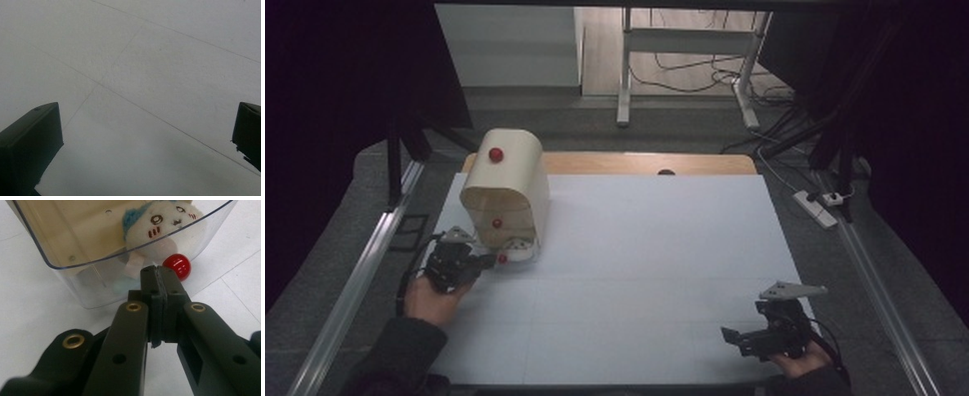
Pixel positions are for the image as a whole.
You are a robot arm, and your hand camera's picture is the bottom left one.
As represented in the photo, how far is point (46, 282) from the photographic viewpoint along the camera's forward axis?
0.525ft

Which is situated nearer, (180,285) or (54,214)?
(180,285)

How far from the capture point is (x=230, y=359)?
0.051 meters

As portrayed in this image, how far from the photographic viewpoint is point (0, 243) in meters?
0.174

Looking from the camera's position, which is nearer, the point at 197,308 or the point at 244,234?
the point at 197,308

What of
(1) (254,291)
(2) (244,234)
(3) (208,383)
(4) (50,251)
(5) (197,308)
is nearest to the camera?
(3) (208,383)

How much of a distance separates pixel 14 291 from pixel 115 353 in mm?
139

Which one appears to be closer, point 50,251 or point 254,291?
point 50,251

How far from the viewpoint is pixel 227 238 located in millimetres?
181

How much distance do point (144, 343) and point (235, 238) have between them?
0.589 ft

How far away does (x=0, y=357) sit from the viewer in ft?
0.454

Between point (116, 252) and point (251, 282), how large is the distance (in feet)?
0.433

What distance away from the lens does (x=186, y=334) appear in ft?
0.257

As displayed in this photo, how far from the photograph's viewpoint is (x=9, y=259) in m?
0.168

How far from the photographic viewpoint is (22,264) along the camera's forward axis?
6.53 inches

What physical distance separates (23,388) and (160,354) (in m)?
0.109

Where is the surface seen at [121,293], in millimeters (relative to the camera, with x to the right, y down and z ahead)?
(-7, -4, 149)

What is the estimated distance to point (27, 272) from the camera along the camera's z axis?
0.536 feet

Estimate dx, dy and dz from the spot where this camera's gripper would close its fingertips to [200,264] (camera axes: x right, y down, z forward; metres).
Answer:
(0.056, -0.028, 0.062)

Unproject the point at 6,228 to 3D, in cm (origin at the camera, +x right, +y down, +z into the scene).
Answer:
(-11.9, -6.8, 18.0)

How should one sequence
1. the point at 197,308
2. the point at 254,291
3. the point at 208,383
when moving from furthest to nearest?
1. the point at 254,291
2. the point at 197,308
3. the point at 208,383

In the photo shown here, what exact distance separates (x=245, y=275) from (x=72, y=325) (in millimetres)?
167

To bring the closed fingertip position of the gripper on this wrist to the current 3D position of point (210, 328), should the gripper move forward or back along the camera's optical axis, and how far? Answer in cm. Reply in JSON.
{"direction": "back", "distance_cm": 4.2}

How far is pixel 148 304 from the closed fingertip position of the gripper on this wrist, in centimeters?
2.3

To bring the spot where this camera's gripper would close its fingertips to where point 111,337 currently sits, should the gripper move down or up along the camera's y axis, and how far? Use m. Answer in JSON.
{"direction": "down", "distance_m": 0.019}

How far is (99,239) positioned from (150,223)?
48mm

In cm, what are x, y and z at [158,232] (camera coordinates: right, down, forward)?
(2.1, -4.8, 12.9)
